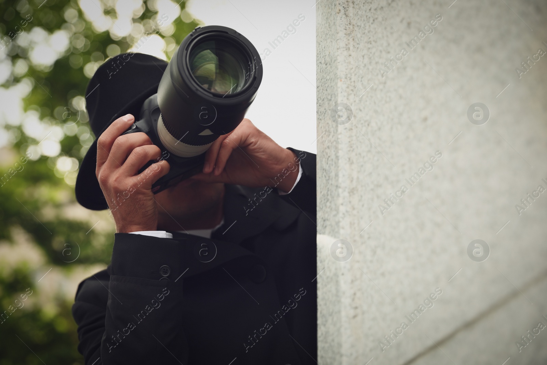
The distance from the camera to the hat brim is 51 centimeters.
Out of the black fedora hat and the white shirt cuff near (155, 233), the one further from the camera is the black fedora hat.
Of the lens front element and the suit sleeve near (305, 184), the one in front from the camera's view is the lens front element.
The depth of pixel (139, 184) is 44 centimeters.
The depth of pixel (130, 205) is 45 centimeters.
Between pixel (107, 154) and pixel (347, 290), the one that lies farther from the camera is pixel (107, 154).
